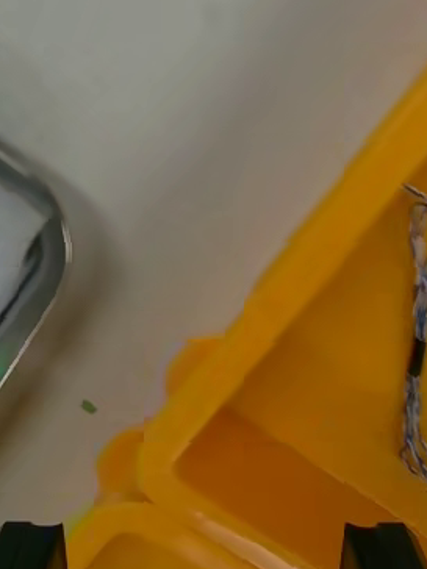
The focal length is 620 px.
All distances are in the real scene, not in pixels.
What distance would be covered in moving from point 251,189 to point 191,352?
8.1 cm

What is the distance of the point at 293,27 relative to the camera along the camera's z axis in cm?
24.2

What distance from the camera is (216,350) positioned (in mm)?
219

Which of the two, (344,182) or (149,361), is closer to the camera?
(344,182)

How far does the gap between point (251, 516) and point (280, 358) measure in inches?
2.83

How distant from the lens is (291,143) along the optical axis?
0.846 ft

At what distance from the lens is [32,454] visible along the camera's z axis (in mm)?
320

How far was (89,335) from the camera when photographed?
0.29m

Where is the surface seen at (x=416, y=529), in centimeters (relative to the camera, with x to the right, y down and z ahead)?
(10.2, 12.3, 32.0)

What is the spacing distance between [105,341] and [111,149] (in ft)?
0.30

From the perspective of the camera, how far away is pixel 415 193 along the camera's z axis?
0.839 feet

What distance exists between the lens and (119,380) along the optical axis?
0.30m

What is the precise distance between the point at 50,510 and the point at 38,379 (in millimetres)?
78

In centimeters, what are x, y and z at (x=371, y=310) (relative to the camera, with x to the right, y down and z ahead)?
(7.1, 1.1, 28.0)

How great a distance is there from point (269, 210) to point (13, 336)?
122 mm

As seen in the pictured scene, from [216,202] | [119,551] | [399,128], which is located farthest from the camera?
[119,551]

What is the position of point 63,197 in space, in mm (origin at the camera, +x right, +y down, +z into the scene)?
(-66, -39, 271)

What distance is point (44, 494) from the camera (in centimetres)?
32.8

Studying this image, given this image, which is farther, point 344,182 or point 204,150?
point 204,150

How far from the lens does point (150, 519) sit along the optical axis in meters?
0.24

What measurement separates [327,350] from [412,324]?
40 millimetres

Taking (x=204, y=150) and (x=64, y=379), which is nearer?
(x=204, y=150)

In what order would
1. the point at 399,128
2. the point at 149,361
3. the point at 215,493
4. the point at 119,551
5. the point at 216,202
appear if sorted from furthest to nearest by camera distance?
1. the point at 119,551
2. the point at 149,361
3. the point at 216,202
4. the point at 215,493
5. the point at 399,128
